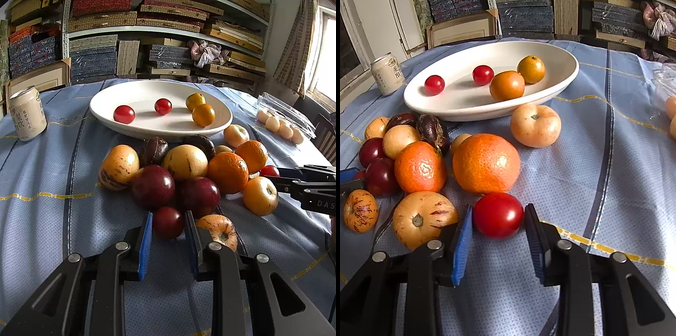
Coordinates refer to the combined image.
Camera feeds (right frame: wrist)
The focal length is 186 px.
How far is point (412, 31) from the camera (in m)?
1.148
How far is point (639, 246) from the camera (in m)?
0.090
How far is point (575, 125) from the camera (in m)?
0.175
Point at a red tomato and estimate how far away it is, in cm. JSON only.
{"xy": [498, 214], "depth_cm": 10.6}
